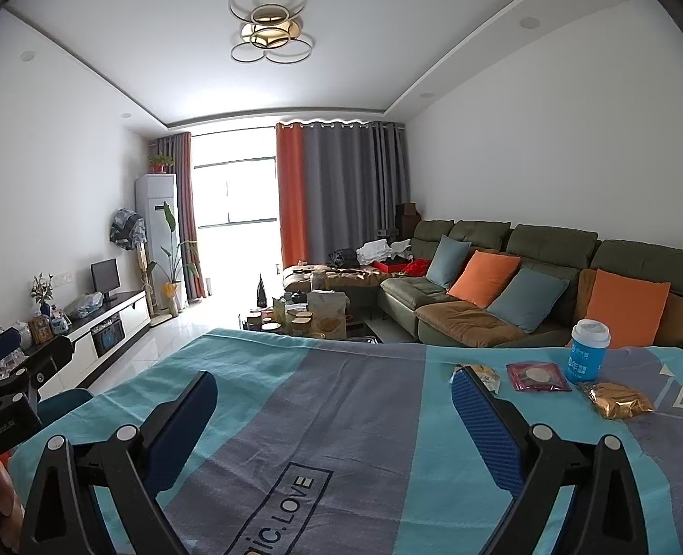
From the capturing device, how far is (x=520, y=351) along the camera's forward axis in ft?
1.185

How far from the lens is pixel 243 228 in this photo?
3667 millimetres

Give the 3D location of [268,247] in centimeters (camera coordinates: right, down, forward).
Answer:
(-96.1, -39.6, 375.7)

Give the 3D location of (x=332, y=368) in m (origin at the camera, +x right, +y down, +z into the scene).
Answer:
(-0.012, 0.120, 0.368)

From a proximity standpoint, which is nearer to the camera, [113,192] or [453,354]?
[453,354]

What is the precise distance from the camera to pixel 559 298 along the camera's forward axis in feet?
3.719

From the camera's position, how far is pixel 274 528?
0.139 m

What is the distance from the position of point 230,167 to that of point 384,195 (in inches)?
81.23

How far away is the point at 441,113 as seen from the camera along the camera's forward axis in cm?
261.5

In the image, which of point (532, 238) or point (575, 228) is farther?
point (532, 238)

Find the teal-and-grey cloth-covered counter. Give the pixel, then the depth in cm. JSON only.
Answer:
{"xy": [341, 419], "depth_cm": 26.7}

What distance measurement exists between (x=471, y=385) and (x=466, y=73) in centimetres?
289.4

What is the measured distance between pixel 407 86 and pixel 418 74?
0.272 m

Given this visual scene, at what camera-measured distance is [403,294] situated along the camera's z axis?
194.9 centimetres

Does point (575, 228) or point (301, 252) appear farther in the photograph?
point (301, 252)

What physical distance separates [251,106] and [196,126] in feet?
2.528

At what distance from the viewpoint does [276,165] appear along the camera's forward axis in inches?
134.15

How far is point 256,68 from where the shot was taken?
2.000 meters
